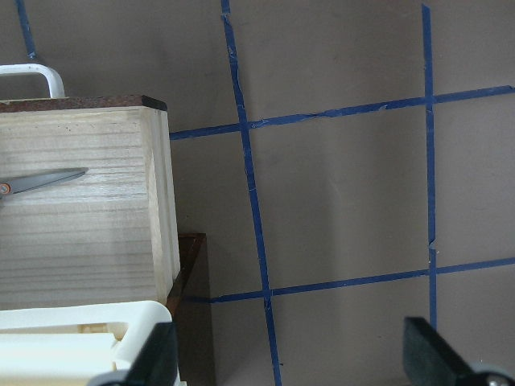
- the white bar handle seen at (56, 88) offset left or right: left 18.9 centimeters
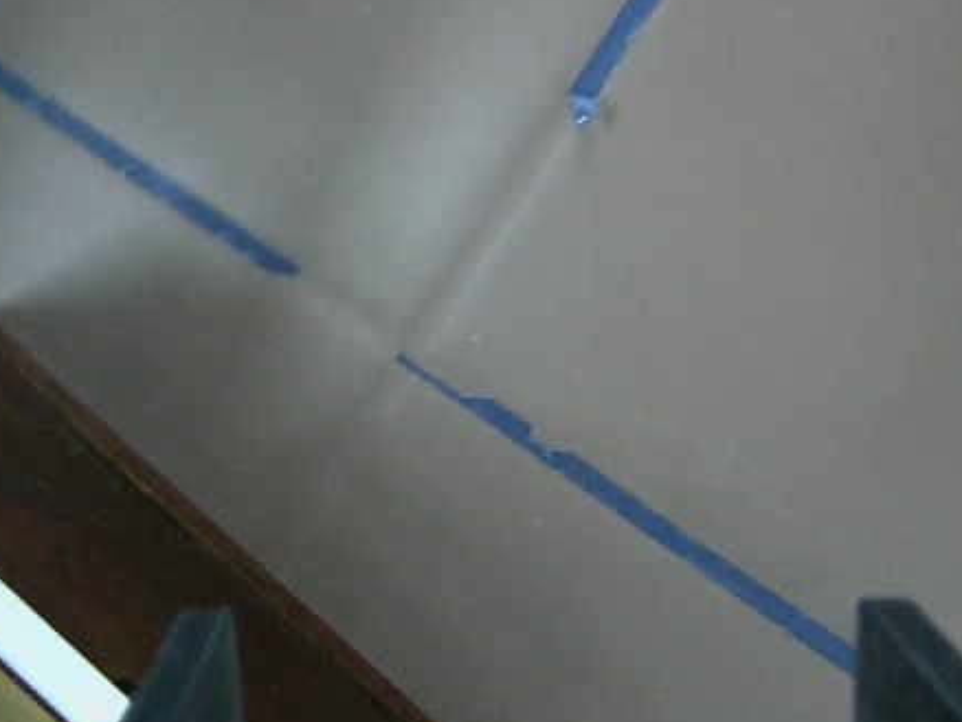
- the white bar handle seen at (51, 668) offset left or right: left 12.0 centimeters
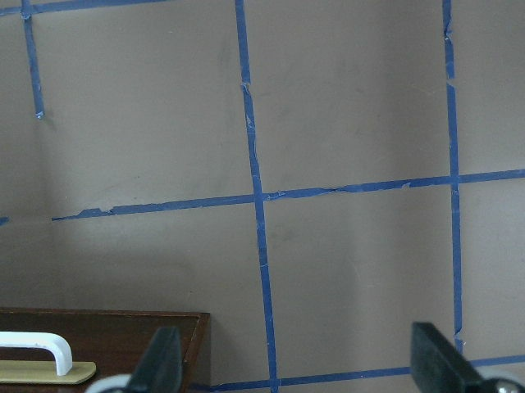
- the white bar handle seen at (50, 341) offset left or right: left 18.6 centimeters
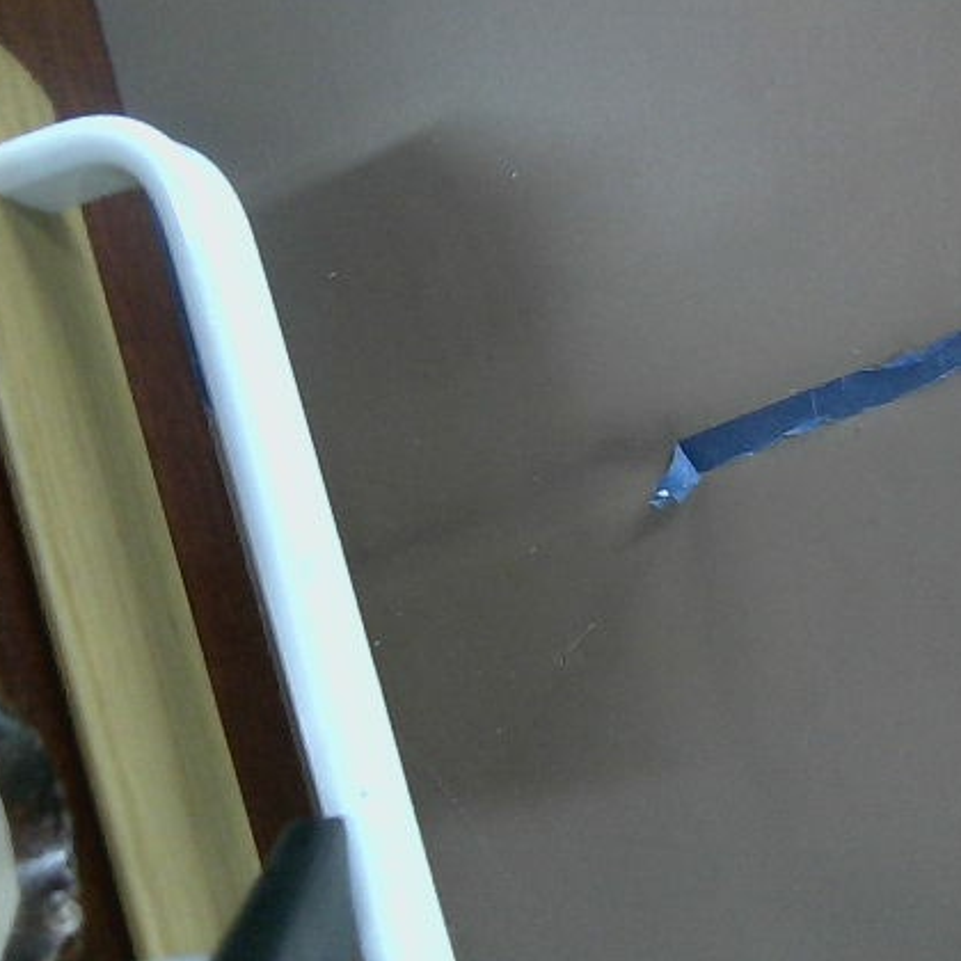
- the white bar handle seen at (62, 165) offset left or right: left 8.5 centimeters
